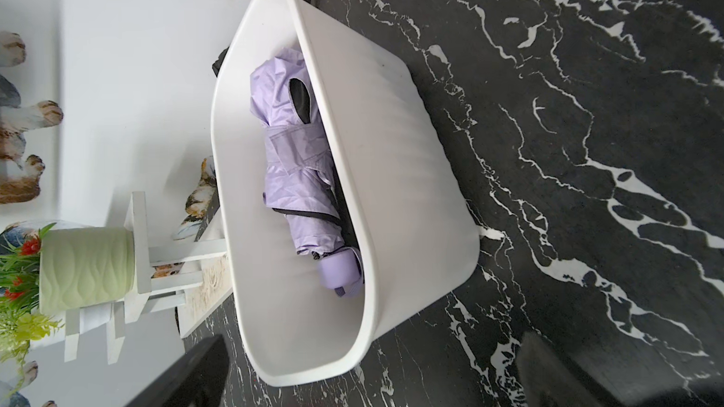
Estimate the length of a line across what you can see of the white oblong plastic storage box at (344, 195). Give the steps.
Physical span: about 18.9 cm
Opposite edges: (315, 9), (369, 346)
Apparent span = sqrt((369 - 315)^2 + (346 - 9)^2) = 341 px
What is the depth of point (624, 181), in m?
0.18
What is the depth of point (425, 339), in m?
0.28
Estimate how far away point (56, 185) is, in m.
0.55
